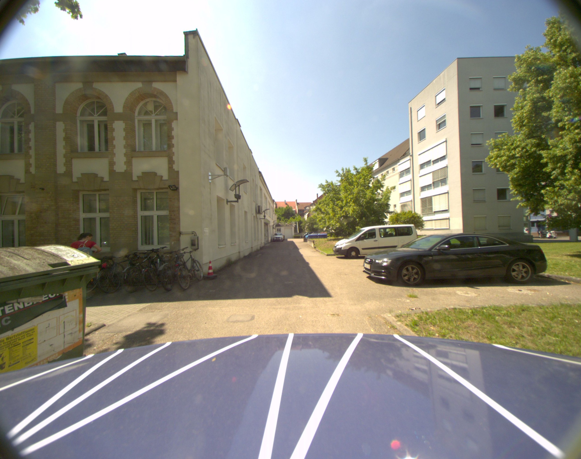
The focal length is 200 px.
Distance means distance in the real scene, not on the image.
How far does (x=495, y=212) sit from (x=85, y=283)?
105 ft

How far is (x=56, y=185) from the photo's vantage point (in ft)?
23.7

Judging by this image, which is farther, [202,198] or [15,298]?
[202,198]

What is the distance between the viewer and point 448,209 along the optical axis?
24.0 metres

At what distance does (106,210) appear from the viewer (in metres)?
7.29

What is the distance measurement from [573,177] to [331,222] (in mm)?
16105

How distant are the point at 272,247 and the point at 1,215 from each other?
19.0 metres

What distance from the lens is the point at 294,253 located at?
16.9 meters

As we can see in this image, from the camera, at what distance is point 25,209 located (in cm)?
719

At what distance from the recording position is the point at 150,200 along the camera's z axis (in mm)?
7954

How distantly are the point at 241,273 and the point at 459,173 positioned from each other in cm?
2624

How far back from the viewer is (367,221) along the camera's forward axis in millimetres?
21137

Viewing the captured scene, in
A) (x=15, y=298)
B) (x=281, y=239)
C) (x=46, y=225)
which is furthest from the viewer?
(x=281, y=239)

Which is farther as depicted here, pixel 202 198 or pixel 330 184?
pixel 330 184

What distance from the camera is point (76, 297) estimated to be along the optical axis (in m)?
2.05

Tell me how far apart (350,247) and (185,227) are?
851 centimetres

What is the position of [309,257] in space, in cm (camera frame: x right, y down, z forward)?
(123, 174, 1389)

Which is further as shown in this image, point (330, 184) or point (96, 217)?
point (330, 184)

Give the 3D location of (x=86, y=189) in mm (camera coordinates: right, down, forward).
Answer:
(-7206, -1487, 7177)

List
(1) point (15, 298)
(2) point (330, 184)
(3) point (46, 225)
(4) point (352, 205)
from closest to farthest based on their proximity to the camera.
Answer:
1. (1) point (15, 298)
2. (3) point (46, 225)
3. (4) point (352, 205)
4. (2) point (330, 184)

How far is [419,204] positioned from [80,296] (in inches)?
1320

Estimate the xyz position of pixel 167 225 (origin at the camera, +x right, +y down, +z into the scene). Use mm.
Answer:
(-4886, -232, 8037)

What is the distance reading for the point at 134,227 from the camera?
7.48 m
